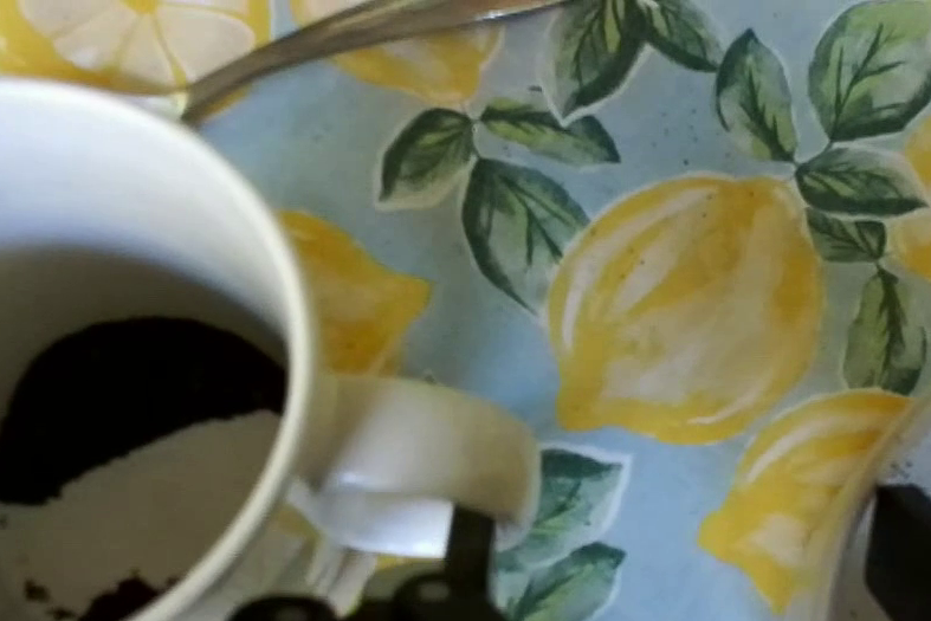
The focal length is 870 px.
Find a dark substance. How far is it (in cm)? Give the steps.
Pixel: (134, 380)
Edge pixels: (95, 324), (143, 446)
Size in pixels = sqrt((143 - 95)^2 + (446 - 324)^2) = 131 px
True size: about 2.9 cm
Distance = focal length * true size / size in pixels = 870 * 2.9 / 131 = 19.3 cm
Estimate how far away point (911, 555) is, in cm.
14.7
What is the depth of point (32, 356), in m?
0.18
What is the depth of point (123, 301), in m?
0.18
